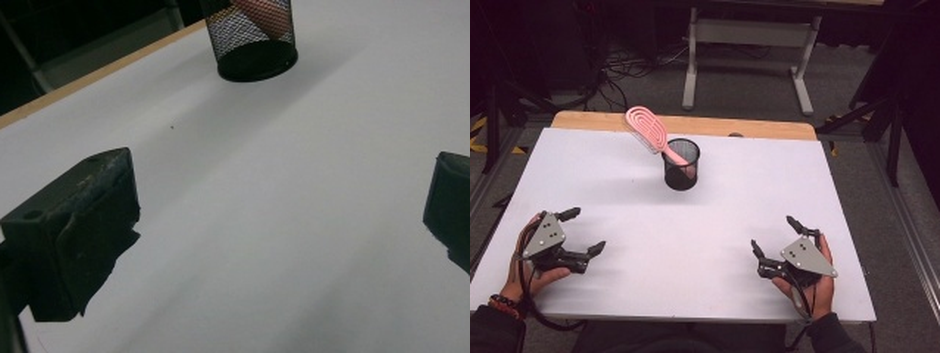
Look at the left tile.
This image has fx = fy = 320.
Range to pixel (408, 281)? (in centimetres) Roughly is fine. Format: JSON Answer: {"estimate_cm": 13}
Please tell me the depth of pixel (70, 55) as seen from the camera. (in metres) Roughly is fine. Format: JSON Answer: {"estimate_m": 1.56}
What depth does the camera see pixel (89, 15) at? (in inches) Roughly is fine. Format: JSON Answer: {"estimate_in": 61}
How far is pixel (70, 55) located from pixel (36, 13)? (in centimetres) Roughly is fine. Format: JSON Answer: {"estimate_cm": 20}
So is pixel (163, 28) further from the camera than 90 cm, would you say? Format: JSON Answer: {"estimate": true}
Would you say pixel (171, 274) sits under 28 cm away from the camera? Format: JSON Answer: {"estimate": true}
